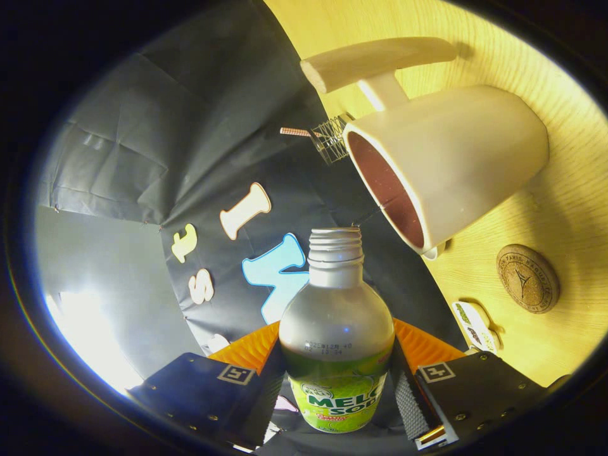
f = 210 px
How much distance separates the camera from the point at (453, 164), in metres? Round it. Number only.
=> 0.05
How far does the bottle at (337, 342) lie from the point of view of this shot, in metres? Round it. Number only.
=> 0.08
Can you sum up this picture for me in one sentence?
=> A gripper holds a silver-topped bottle with a green label in front of a black sheet with cut-out letters, next to a wood-grain surface with a large cream pitcher-like container and a round brown disc.
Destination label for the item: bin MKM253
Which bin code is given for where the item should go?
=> Bin MKM253
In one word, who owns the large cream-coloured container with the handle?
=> Unknown
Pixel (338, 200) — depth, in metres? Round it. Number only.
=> 0.67
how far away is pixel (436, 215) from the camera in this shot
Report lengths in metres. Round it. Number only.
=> 0.06
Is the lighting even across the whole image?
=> No, there's bright glare at lower left
